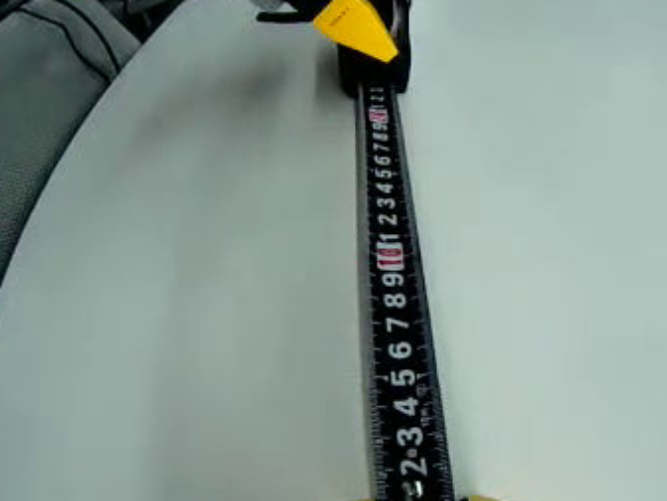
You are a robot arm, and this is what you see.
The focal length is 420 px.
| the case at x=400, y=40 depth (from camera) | 22.3 cm |
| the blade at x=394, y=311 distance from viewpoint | 14.7 cm |
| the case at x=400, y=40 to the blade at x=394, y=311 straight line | 16.4 cm |
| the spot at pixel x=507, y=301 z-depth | 15.2 cm |
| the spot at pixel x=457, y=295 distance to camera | 15.8 cm |
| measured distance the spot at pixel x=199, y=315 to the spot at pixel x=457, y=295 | 11.1 cm |
